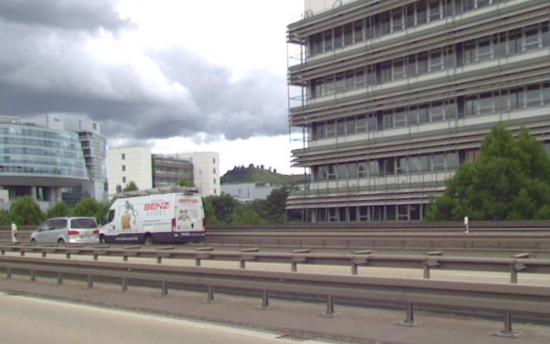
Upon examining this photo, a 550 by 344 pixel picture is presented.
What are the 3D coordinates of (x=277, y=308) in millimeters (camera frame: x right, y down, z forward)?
(37, 2085, 9890)

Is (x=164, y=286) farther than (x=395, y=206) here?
No

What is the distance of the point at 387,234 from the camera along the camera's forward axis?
25.0 meters

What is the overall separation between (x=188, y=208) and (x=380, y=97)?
34.8 meters

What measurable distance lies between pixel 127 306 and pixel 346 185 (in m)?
51.9

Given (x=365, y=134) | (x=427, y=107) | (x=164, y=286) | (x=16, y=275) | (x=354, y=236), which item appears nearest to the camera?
(x=164, y=286)

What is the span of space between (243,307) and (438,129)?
45754mm

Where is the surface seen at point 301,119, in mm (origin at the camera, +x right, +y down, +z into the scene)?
(2808, -5312, 67600)

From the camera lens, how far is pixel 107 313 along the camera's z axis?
10445mm

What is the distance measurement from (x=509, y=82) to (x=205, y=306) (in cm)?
4385

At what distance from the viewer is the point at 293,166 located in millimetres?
66675

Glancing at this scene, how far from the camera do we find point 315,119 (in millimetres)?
63430

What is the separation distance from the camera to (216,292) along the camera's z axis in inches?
445

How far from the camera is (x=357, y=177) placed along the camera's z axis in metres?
61.3

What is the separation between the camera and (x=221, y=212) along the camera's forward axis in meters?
29.2

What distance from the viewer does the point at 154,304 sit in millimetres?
11034

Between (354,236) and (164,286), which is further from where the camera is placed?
(354,236)

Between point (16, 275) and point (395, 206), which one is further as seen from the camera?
point (395, 206)

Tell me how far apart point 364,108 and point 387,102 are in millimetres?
2743

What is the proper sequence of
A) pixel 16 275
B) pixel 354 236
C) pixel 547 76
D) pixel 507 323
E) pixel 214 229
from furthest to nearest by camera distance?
pixel 547 76
pixel 214 229
pixel 354 236
pixel 16 275
pixel 507 323

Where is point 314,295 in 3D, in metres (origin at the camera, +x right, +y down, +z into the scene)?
(0.64, 1.96, 10.20)

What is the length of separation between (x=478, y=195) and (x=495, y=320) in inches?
908

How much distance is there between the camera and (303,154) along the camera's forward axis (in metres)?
64.5
